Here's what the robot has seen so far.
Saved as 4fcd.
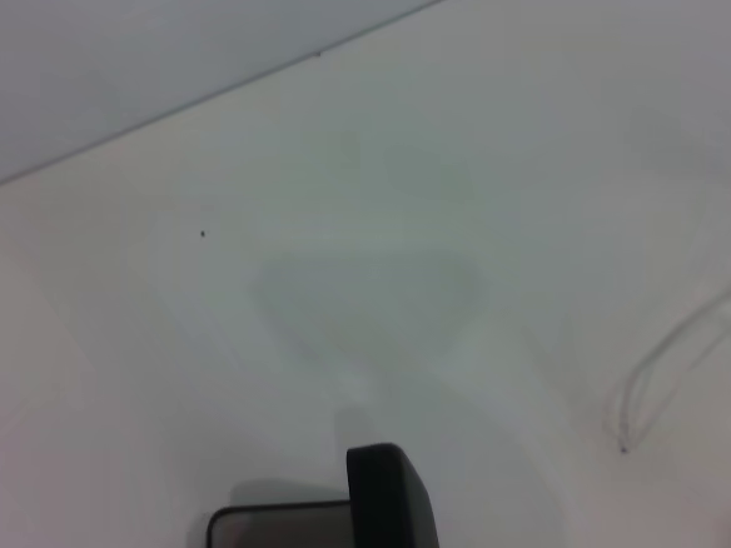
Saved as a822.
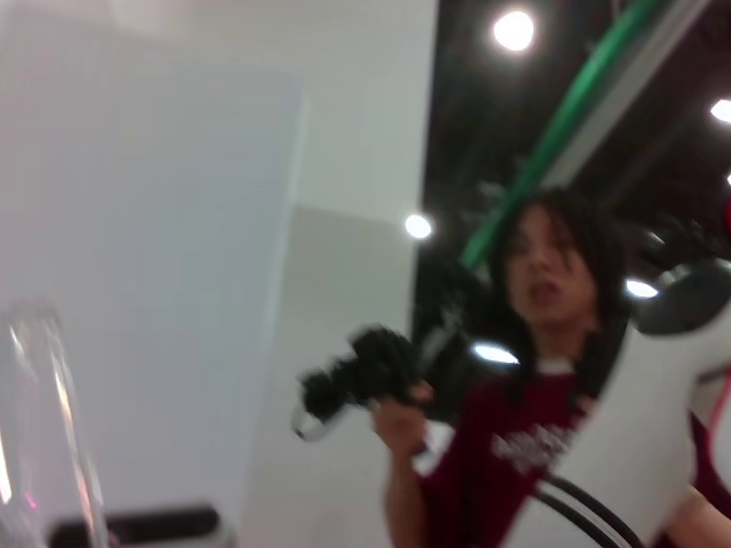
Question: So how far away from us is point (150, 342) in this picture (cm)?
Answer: Approximately 78.3 cm.

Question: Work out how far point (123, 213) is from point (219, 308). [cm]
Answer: About 14.8 cm apart.

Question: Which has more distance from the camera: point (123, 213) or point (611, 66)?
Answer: My answer is point (611, 66).

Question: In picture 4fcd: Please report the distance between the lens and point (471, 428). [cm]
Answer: Somewhere near 33.4 cm.

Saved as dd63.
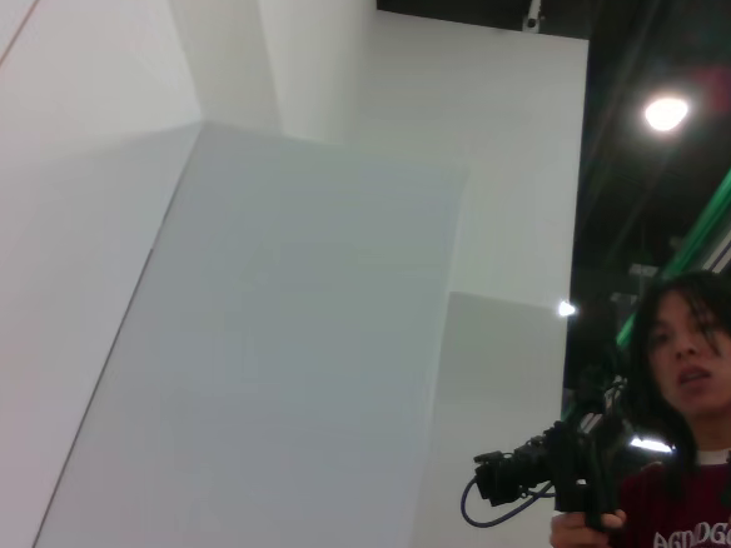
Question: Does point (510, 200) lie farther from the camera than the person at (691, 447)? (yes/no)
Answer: yes

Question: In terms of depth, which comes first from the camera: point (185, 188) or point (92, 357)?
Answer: Point (92, 357) is the nearer one.

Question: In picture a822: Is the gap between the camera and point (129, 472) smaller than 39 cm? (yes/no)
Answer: no

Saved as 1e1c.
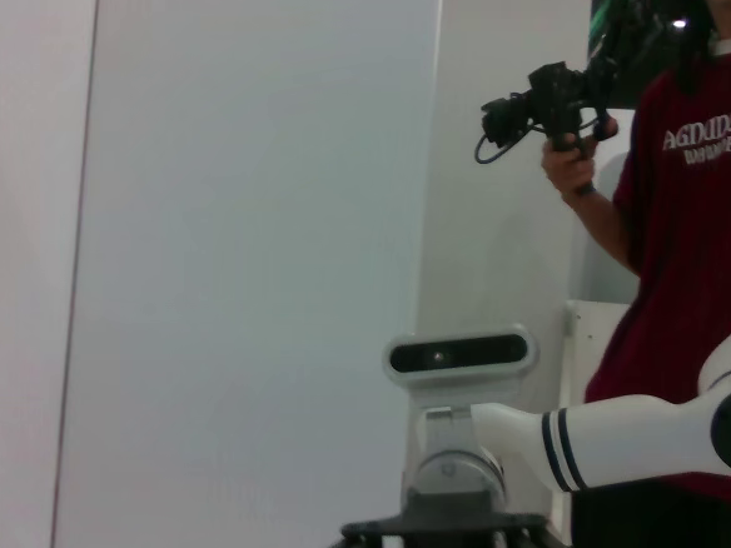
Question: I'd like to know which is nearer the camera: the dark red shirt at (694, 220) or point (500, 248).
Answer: That would be the dark red shirt at (694, 220).

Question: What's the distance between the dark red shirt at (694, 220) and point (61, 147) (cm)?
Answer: Somewhere around 77.8 cm.

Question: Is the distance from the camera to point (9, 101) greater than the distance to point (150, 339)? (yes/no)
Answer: no

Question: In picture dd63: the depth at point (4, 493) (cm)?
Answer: Roughly 67.4 cm from the viewpoint.

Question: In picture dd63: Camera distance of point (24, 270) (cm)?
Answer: Looks like 66.1 cm.

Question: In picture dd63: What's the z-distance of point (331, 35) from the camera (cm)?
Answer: Its depth is about 171.4 cm.

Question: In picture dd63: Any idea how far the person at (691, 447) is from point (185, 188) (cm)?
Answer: My estimate is 77.5 cm.

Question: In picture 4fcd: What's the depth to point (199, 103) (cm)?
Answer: Approximately 40.3 cm.

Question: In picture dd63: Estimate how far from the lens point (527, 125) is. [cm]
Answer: Looks like 210.2 cm.

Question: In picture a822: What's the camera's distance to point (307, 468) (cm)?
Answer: About 153.7 cm from the camera.

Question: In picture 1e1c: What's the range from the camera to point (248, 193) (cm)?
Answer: Its depth is about 79.7 cm.

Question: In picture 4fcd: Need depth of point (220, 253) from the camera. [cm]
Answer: Approximately 36.4 cm.

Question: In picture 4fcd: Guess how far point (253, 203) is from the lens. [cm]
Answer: Approximately 37.9 cm.

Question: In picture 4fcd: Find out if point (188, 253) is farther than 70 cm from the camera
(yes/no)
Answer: no

